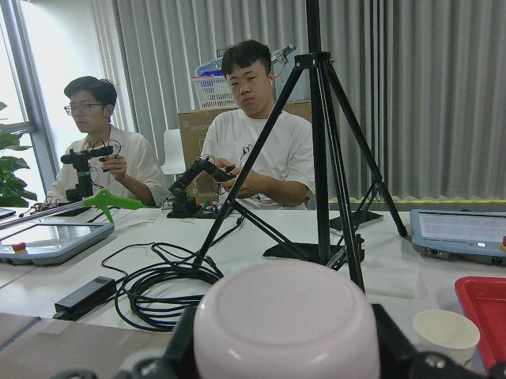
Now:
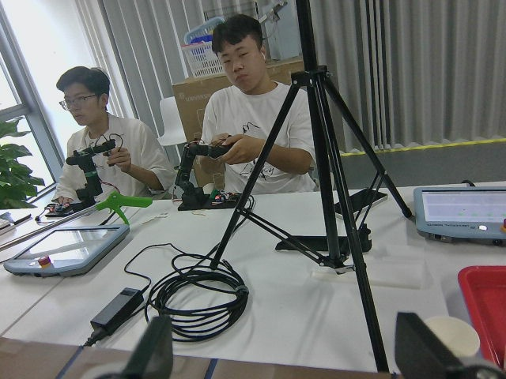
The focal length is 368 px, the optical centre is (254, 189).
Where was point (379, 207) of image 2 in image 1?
[374, 226]
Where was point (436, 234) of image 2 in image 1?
[433, 249]
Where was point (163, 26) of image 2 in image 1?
[177, 62]
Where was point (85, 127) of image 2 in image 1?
[86, 136]
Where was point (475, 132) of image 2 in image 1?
[472, 191]
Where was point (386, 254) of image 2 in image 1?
[379, 266]
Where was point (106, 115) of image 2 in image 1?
[108, 126]
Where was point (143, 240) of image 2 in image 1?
[126, 240]
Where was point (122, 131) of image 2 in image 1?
[122, 143]
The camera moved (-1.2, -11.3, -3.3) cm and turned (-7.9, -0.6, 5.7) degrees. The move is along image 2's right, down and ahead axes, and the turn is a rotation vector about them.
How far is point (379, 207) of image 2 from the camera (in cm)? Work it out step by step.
Match in image 1: (374, 226)
Lens distortion: small
Corrected for the turn = (374, 226) rotated by (7.9, 0.6, -5.7) degrees = (379, 163)
Shift in y = 163 - 207 = -44 px
Pixels from centre = 163 - 189 = -26 px
Depth = (focal length * move down - pixels from centre * move ahead) / shift = (368 * (-11.3) - (-26) * (-3.3)) / (-44) = (-4158.4 - 85.8) / (-44) = -4244.2 / (-44) = 96.5 cm
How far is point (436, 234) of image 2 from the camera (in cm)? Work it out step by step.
Match in image 1: (433, 249)
Lens distortion: small
Corrected for the turn = (433, 249) rotated by (7.9, 0.6, -5.7) degrees = (439, 180)
Shift in y = 180 - 234 = -54 px
Pixels from centre = 180 - 189 = -9 px
Depth = (focal length * move down - pixels from centre * move ahead) / shift = (368 * (-11.3) - (-9) * (-3.3)) / (-54) = (-4158.4 - 29.7) / (-54) = -4188.1 / (-54) = 77.6 cm
